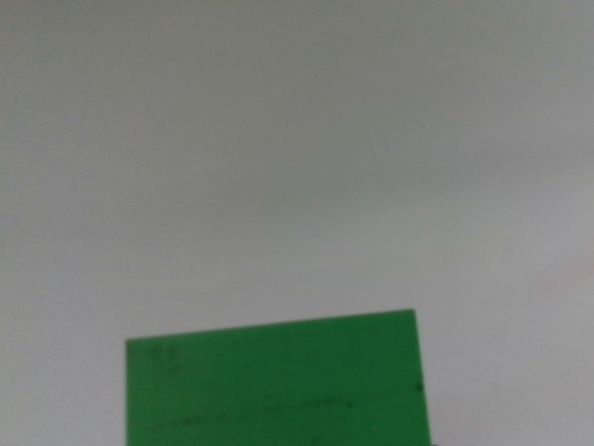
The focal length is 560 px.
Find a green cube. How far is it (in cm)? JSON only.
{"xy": [274, 380], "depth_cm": 10.5}
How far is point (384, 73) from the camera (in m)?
0.321
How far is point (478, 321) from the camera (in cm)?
29.4
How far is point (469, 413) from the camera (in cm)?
28.6
